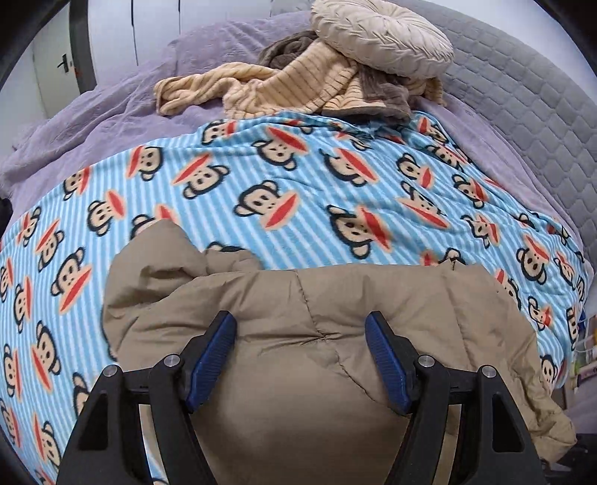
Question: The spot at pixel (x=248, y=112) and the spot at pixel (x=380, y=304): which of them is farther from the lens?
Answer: Of the spot at pixel (x=248, y=112) and the spot at pixel (x=380, y=304), the one farther from the camera is the spot at pixel (x=248, y=112).

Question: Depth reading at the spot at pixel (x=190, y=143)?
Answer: The spot at pixel (x=190, y=143) lies at roughly 12.4 in from the camera.

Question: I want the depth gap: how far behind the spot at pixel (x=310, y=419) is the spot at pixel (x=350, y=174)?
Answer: The spot at pixel (x=350, y=174) is farther from the camera than the spot at pixel (x=310, y=419) by 7.8 in.

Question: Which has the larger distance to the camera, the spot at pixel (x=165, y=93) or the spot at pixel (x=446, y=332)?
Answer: Between the spot at pixel (x=165, y=93) and the spot at pixel (x=446, y=332), the greater distance from the camera belongs to the spot at pixel (x=165, y=93).

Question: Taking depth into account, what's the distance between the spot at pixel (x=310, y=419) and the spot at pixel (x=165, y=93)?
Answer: The distance separating the spot at pixel (x=310, y=419) and the spot at pixel (x=165, y=93) is roughly 23.6 in.

